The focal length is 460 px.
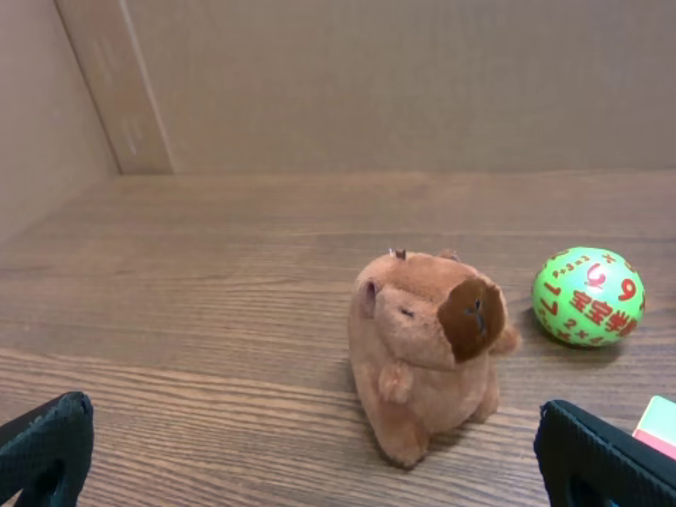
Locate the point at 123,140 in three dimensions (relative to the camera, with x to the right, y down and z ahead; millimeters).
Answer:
(-324, -171, 675)

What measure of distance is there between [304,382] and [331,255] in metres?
0.16

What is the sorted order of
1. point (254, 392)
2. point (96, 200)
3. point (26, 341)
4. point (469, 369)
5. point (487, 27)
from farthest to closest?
point (96, 200)
point (487, 27)
point (26, 341)
point (254, 392)
point (469, 369)

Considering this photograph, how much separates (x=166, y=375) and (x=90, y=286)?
0.17 meters

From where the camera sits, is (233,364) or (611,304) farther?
(233,364)

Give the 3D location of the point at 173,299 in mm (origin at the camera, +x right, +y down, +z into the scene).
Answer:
(-150, 42, 412)

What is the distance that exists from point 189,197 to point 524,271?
0.42 m

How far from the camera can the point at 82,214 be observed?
1.952ft

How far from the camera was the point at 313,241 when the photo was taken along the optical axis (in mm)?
477

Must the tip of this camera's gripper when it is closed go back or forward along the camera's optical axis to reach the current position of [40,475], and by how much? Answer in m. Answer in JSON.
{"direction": "back", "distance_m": 0.019}

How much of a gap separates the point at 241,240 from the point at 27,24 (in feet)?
1.33

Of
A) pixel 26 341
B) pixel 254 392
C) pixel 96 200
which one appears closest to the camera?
pixel 254 392

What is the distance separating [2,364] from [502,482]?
380mm

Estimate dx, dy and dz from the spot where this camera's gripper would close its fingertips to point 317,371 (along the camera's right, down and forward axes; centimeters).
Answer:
(-1.0, 4.9, 22.7)

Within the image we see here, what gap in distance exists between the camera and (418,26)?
509mm

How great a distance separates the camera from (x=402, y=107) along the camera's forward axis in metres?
0.56

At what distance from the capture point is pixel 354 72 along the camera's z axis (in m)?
0.55

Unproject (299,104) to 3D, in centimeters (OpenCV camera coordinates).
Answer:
(-5.0, -19.1, 58.6)

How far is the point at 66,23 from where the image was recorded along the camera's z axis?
23.43 inches

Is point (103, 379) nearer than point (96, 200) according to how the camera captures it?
Yes

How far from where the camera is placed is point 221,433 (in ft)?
0.94

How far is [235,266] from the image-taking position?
1.472ft

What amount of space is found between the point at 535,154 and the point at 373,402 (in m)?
0.43

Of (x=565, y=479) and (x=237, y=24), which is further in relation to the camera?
(x=237, y=24)

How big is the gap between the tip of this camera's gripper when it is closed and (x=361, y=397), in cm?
17.6

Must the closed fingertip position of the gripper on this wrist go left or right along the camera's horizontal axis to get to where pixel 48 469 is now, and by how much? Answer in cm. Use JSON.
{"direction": "left", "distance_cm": 4.6}

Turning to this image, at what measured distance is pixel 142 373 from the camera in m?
0.33
